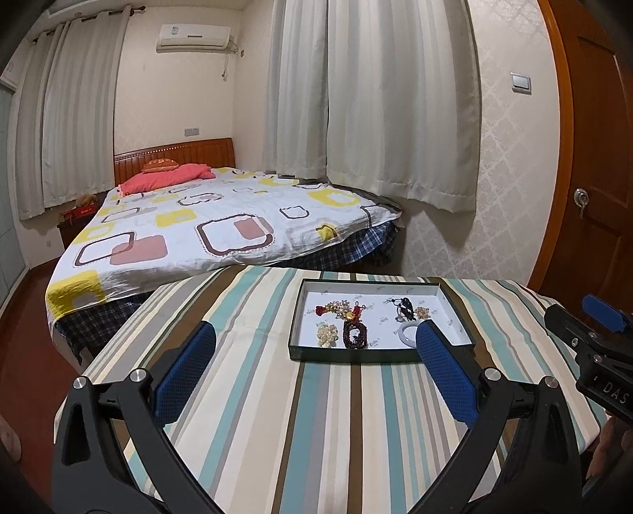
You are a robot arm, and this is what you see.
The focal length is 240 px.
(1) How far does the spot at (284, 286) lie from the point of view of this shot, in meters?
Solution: Roughly 0.587 m from the viewpoint.
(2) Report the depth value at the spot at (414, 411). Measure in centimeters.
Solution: Close to 27.9 cm.
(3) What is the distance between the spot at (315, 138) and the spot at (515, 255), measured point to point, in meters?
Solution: They're about 1.262 m apart.
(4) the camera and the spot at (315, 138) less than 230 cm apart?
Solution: yes
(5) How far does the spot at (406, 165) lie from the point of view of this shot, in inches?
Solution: Roughly 40.5 in.
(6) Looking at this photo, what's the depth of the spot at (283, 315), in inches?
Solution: Somewhere near 19.2 in.
